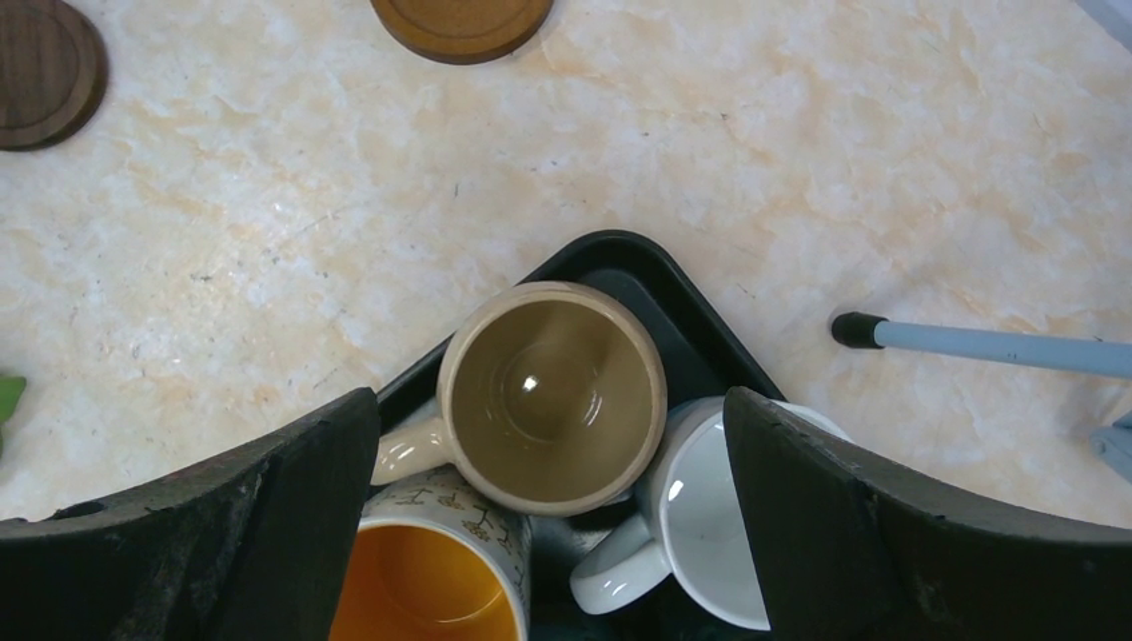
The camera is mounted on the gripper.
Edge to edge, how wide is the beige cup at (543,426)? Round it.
3 inches
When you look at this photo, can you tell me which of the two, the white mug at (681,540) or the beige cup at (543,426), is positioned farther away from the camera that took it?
the beige cup
